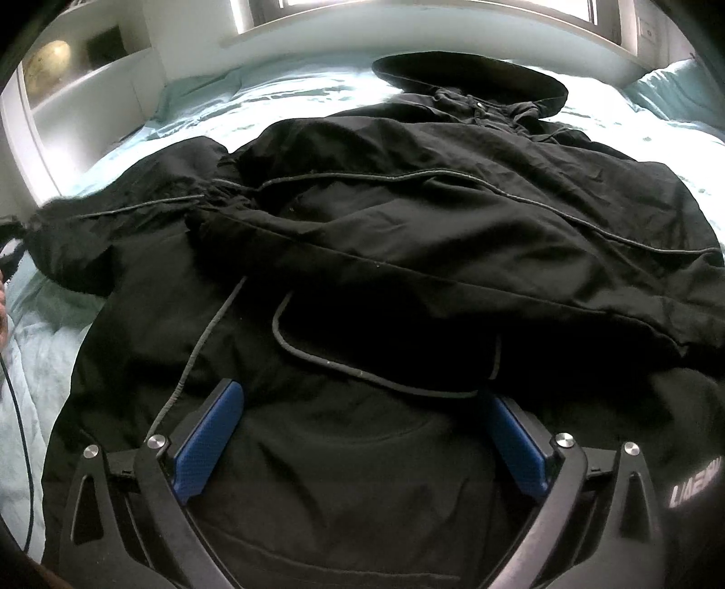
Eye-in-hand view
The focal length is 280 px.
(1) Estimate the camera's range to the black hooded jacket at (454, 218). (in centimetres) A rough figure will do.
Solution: around 12 centimetres
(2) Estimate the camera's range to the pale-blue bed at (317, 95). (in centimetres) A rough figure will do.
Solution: around 41 centimetres
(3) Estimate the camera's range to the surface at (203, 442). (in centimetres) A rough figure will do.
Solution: around 7 centimetres
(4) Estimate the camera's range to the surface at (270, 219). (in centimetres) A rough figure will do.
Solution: around 13 centimetres
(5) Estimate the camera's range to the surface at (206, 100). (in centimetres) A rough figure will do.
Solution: around 61 centimetres
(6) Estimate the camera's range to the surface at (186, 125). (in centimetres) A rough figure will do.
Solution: around 53 centimetres
